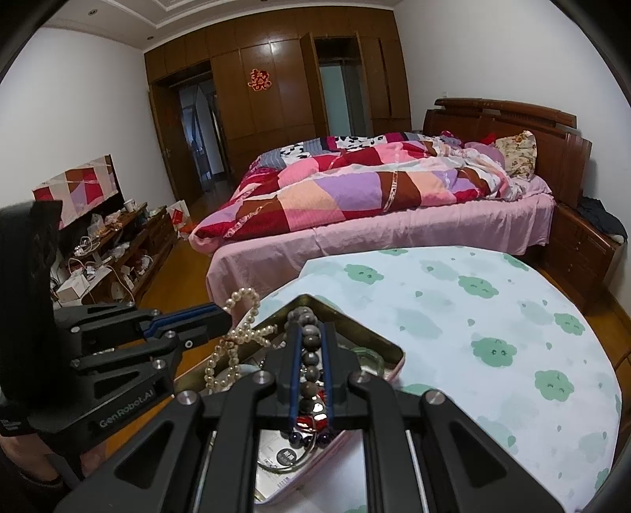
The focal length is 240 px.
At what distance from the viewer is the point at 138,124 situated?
1.975 m

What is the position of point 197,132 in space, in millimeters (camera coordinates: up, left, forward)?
(2495, 2017, 3571)

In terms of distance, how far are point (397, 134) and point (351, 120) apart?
72.91 inches

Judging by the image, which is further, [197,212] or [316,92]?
[197,212]

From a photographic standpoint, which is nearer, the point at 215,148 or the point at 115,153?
the point at 115,153

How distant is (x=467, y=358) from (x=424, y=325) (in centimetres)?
7.7

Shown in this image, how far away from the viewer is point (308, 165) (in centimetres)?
111.2

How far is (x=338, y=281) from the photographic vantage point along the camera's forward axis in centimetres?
37.9

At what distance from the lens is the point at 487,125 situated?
1.342 m

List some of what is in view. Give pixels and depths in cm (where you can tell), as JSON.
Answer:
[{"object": "open metal tin", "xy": [357, 326], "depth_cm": 25.8}, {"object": "cloud-print cloth", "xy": [493, 316], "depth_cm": 26.3}, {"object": "cluttered low cabinet", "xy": [118, 253], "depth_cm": 131.5}, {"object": "grey bead bracelet", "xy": [310, 345]}, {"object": "pearl strand", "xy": [232, 352]}, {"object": "patchwork quilt", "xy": [355, 190], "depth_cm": 89.9}]

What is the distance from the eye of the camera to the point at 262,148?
116.83 inches

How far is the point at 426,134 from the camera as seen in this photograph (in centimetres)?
225.2

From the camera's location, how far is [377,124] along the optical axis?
284.8cm

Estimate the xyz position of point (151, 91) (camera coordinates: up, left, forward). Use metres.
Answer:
(2.411, 2.126, 2.075)

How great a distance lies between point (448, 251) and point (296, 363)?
0.414 m

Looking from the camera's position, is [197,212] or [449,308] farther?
[197,212]

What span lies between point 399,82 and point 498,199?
9.331ft

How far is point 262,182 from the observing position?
1.288m
